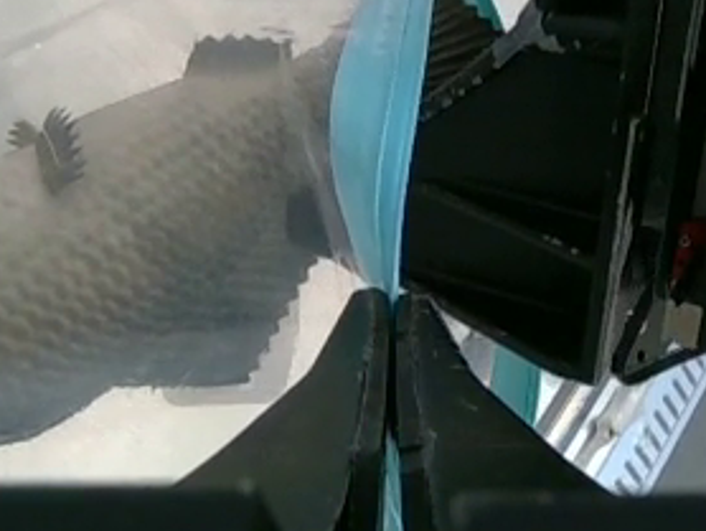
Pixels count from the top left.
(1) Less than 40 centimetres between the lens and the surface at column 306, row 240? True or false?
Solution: True
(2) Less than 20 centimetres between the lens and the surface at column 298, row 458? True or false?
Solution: True
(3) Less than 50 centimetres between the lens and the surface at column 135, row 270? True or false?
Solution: True
